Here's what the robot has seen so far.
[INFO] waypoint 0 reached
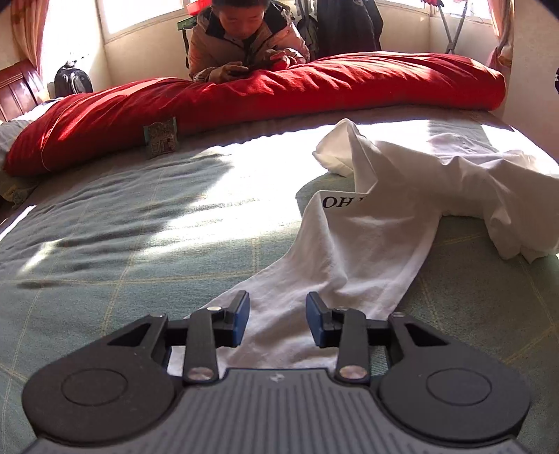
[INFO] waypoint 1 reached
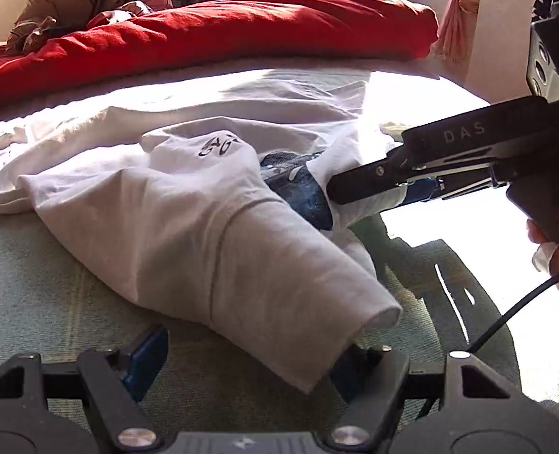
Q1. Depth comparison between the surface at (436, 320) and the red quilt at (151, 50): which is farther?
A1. The red quilt at (151, 50).

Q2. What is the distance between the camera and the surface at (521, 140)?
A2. ~5.4 inches.

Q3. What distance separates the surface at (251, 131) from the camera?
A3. ~14.1 inches.

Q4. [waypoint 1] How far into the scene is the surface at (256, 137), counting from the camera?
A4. ~14.0 inches.

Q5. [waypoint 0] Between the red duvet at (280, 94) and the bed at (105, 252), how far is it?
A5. ~18.5 inches.

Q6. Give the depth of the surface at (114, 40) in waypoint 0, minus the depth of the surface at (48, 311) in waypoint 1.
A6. 51.0 inches.

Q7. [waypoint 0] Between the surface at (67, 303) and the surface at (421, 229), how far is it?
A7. ~16.3 inches.

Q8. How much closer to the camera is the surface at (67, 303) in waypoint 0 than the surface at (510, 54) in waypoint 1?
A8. 45.7 inches.

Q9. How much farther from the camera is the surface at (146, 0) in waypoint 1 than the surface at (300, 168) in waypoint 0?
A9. 19.1 inches.

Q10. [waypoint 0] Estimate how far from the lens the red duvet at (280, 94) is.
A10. ~20.6 inches.

